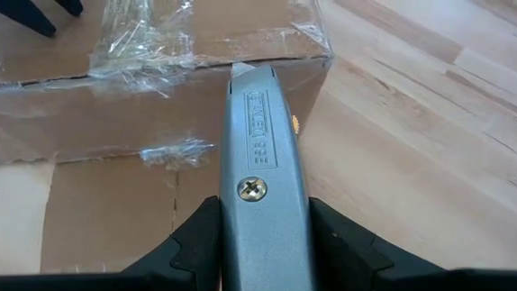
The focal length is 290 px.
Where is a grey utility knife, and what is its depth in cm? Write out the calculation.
Pixel: (258, 181)
Opposite edges: (222, 203), (304, 192)
Size in the image = √((304 − 222)² + (203 − 192)²) = 83 px
Physical size ≈ 2.6 cm
Distance = focal length × physical size / size in the image = 290 × 2.6 / 83 = 9.1 cm
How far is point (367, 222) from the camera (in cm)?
22.0
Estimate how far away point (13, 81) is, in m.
0.160
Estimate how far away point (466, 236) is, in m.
0.214
